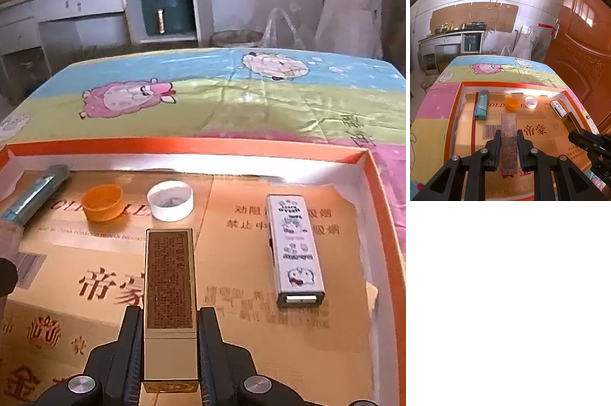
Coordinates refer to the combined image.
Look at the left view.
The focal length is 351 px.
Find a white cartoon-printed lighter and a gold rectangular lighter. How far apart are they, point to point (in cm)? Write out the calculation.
White cartoon-printed lighter: at (294, 249), depth: about 18.3 cm
Gold rectangular lighter: at (169, 292), depth: about 11.6 cm
Difference across the image: about 6.8 cm
Depth difference = 18.3 - 11.6 = 6.7 cm
Total distance = sqrt(difference across the image^2 + depth difference^2) = sqrt(6.8^2 + 6.7^2) = 9.5 cm
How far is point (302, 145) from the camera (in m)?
0.224
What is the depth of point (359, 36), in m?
1.002
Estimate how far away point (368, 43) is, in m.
1.003
